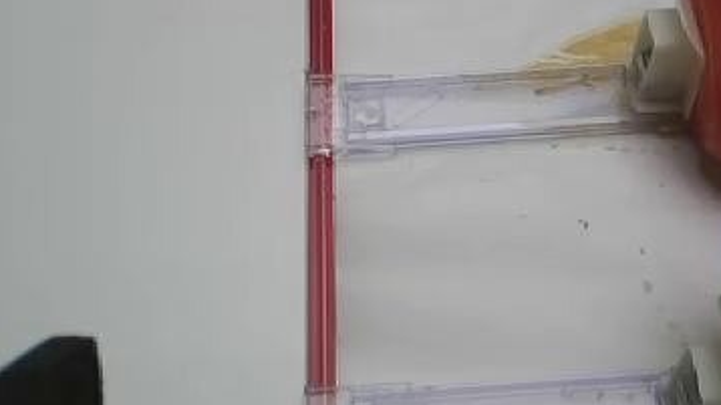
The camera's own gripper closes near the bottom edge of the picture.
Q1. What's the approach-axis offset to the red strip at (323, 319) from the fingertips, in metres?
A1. 0.21 metres

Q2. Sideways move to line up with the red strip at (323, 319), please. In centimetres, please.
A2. left 3 centimetres

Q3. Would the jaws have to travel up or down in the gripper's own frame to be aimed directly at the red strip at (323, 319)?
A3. down

